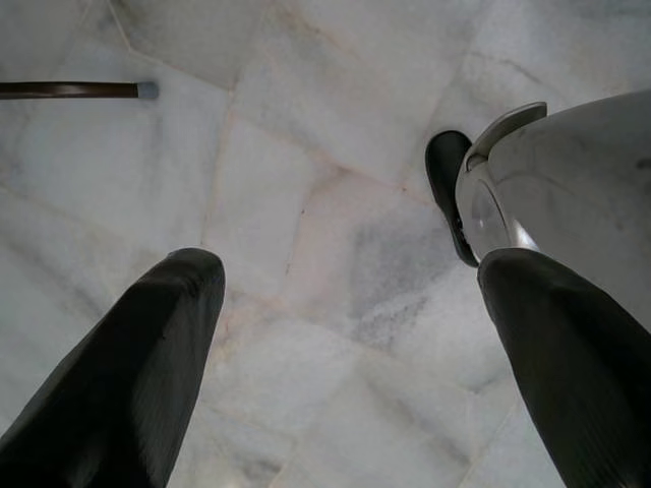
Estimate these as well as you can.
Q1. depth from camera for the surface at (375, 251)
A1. 619 mm

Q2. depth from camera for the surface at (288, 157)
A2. 602 mm

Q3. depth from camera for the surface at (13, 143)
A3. 662 mm

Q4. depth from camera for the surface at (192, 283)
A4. 80 mm

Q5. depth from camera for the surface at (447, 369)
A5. 649 mm

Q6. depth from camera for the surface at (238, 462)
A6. 766 mm

